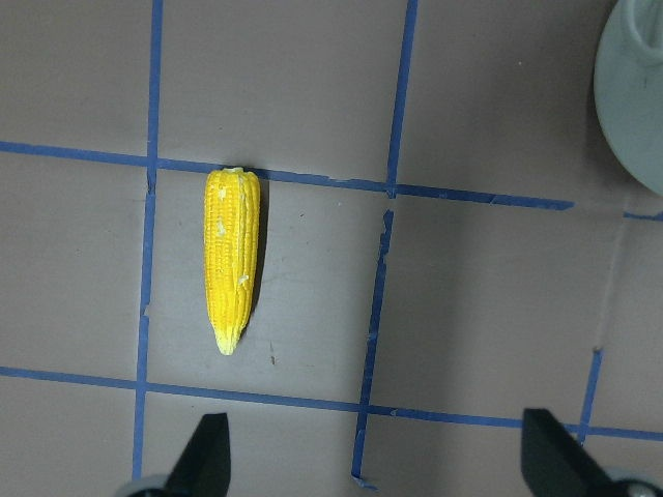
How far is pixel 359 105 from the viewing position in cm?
46.7

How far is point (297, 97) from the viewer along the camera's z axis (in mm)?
466

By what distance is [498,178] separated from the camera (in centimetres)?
47.7

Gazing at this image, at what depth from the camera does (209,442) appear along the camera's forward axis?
0.126 metres

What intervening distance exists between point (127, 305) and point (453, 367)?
0.349m

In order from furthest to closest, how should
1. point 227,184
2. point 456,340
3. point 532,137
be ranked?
point 456,340
point 532,137
point 227,184

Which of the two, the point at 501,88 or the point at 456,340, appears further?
the point at 456,340

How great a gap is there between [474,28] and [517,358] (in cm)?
33.6

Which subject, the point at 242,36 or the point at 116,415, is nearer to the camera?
the point at 242,36

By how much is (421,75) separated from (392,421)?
361 millimetres

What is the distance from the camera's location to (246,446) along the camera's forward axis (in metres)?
0.527

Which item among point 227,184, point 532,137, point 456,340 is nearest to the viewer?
point 227,184

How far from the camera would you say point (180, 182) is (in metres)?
0.482

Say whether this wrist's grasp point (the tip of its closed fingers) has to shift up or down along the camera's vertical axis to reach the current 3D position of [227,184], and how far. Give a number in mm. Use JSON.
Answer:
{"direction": "up", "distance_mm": 116}

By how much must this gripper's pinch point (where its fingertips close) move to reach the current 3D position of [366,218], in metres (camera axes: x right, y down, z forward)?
(0.019, -0.088, 0.325)

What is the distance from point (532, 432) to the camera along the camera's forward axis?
13.7cm

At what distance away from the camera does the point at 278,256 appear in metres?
0.495

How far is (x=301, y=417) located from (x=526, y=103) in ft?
1.307

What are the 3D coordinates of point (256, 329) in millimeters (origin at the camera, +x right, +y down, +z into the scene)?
(-84, 87, 507)

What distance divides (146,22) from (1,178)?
8.45 inches

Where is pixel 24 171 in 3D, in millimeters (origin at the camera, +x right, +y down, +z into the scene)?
(-312, -77, 479)

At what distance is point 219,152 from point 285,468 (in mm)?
349

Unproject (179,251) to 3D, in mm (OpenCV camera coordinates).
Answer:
(-161, 4, 494)

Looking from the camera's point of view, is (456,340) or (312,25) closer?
(312,25)

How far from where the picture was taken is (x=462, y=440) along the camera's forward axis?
0.524 metres

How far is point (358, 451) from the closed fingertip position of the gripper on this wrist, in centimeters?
40.3

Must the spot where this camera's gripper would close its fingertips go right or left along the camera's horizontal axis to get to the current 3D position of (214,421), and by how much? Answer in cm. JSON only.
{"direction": "left", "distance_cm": 4.7}
